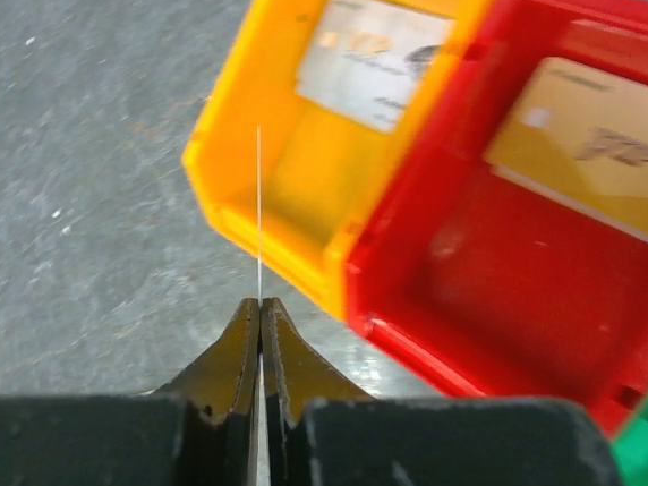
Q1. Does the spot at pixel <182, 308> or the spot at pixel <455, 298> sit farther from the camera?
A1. the spot at pixel <182, 308>

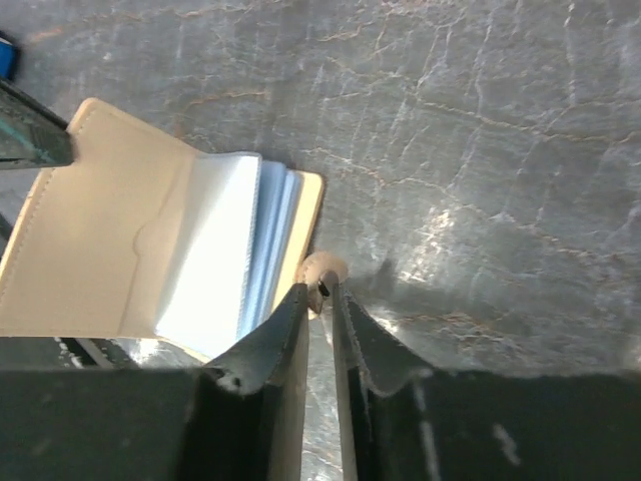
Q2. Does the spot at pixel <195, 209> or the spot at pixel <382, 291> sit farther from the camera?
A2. the spot at pixel <195, 209>

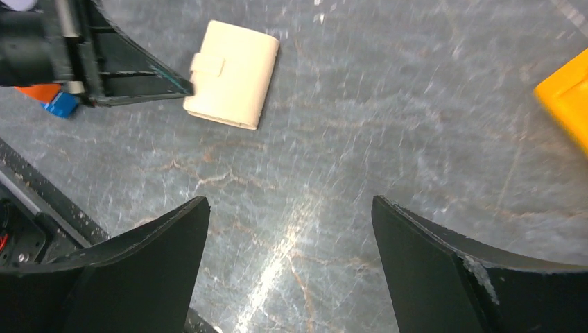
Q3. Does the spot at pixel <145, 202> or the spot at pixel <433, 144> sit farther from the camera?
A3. the spot at pixel <145, 202>

